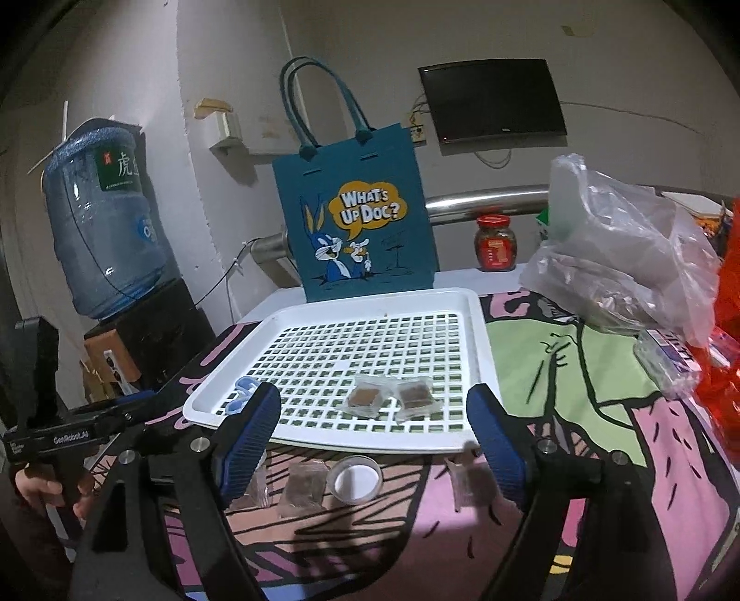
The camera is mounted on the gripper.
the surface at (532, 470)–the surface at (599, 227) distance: 30.0 centimetres
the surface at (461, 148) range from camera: 134.3 centimetres
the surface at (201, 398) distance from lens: 27.7 centimetres
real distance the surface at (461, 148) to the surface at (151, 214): 148.6 centimetres
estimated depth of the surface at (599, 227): 23.1 centimetres
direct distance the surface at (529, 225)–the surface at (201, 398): 159.2 centimetres
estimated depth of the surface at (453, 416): 21.6 centimetres
